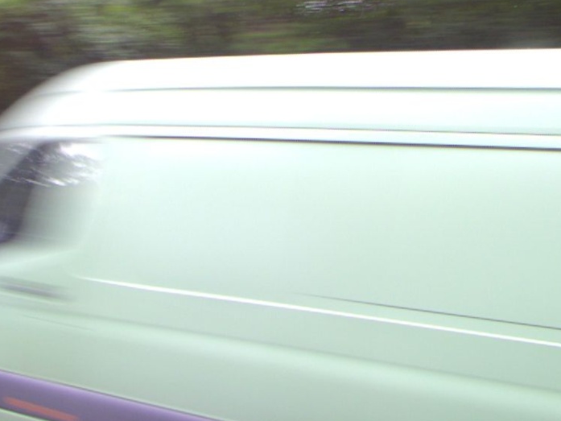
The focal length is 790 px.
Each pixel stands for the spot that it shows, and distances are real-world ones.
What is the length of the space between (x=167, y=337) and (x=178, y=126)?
1.07m

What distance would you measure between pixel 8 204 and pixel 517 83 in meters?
2.85

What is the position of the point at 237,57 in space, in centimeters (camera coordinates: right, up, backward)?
(-23, 76, -420)

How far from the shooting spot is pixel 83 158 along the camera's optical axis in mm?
4418

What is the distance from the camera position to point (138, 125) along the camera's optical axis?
4.33 m

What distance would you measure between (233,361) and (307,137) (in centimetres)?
110

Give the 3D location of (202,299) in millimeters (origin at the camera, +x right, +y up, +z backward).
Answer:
(-390, -422, -3897)

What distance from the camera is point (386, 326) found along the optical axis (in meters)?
3.46

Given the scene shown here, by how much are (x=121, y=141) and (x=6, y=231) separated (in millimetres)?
1018

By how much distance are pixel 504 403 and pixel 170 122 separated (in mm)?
2164

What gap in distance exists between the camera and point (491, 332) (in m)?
3.29

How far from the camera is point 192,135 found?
4143 mm

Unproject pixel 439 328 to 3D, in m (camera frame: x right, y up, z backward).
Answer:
(0.67, -0.49, -3.40)

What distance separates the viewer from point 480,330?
3317 millimetres

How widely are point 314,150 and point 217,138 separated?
0.54m

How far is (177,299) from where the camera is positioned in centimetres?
394

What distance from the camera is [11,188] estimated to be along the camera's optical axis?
4.62 m

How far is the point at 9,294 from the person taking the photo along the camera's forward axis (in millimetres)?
4447
